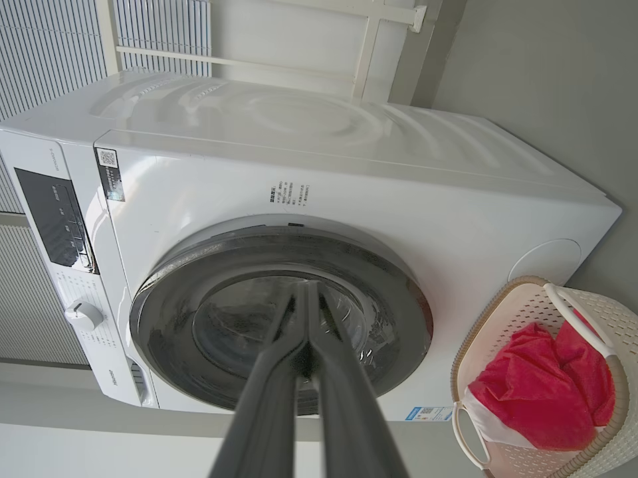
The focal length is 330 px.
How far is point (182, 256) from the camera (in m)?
0.43
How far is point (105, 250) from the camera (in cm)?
47.6
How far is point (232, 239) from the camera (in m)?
0.42
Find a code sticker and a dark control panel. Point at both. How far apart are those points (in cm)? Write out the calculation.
Code sticker: pixel (108, 174), depth ≈ 40.8 cm
Dark control panel: pixel (56, 226), depth ≈ 45.9 cm
Offset across the image ≈ 11.9 cm
Depth offset = 45.9 - 40.8 = 5.1 cm
Total distance = √(offset across the image² + depth offset²) = √(11.9² + 5.1²) = 12.9 cm
